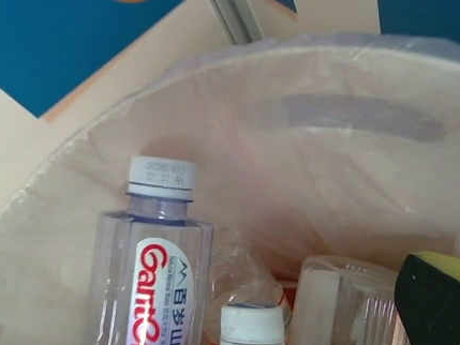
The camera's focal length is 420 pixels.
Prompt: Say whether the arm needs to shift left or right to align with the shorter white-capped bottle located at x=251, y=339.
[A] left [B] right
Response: [B]

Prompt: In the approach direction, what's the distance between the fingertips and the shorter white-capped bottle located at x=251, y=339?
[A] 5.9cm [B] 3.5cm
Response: [A]

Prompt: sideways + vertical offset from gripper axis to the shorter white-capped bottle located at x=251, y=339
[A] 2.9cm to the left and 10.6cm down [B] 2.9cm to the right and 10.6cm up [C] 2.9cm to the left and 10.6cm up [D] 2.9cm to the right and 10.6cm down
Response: [D]

